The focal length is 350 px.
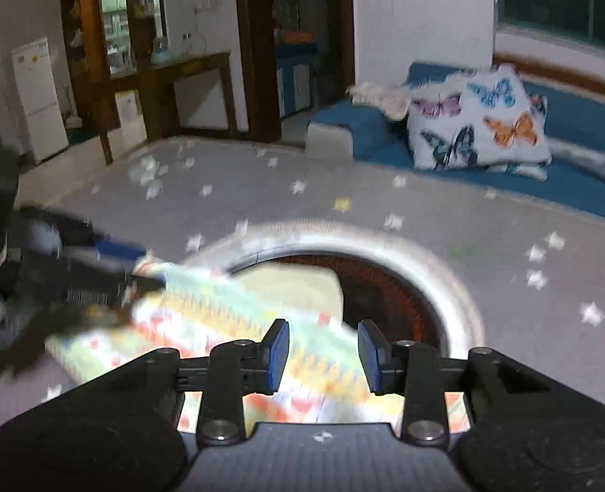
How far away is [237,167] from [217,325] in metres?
0.37

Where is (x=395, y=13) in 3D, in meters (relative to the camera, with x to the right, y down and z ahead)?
(0.491, -1.272, 1.578)

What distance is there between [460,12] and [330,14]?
8.297ft

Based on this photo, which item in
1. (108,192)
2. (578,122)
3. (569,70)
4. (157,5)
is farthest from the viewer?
(157,5)

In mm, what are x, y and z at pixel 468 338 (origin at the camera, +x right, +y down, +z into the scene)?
(136, 77, 263)

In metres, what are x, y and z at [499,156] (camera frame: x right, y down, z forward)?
(0.782, -0.359, 1.221)

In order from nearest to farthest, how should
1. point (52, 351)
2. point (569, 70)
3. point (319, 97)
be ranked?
point (52, 351), point (569, 70), point (319, 97)

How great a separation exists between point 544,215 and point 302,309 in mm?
362

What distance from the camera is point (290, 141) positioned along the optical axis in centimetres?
273.6

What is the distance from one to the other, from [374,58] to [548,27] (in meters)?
1.30

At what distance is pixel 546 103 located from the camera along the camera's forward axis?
4.129ft

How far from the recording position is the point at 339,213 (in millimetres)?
441

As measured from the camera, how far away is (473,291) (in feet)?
1.01

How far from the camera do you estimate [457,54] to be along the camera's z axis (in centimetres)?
153.5

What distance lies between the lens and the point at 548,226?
381mm

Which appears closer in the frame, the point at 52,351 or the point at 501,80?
the point at 52,351

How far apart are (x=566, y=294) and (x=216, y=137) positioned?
2.84 m

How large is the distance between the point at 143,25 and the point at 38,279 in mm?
3554

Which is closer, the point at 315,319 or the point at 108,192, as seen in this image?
the point at 315,319

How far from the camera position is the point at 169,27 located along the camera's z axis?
238.1 cm

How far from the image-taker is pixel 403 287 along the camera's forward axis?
326 mm

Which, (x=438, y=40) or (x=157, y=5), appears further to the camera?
(x=157, y=5)

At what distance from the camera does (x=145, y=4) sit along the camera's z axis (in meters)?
2.58
